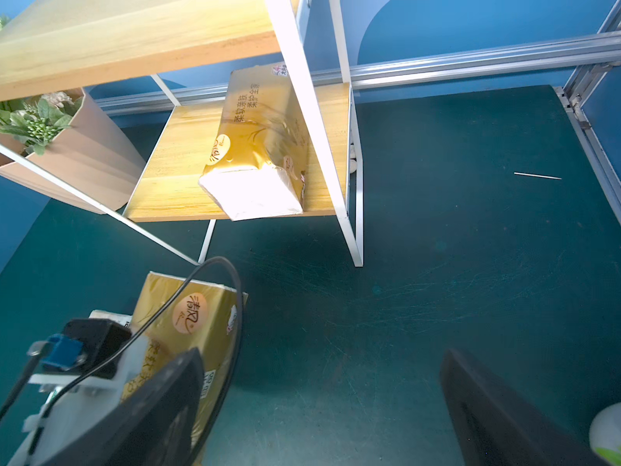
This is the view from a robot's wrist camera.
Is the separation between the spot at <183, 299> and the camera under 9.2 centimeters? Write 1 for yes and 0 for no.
0
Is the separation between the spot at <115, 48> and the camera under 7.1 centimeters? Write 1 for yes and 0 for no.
0
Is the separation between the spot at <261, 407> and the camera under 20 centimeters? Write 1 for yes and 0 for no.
0
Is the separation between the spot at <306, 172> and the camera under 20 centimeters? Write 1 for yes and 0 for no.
0
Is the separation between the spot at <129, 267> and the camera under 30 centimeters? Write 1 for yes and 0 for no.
0
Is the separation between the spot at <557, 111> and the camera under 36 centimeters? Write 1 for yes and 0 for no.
0
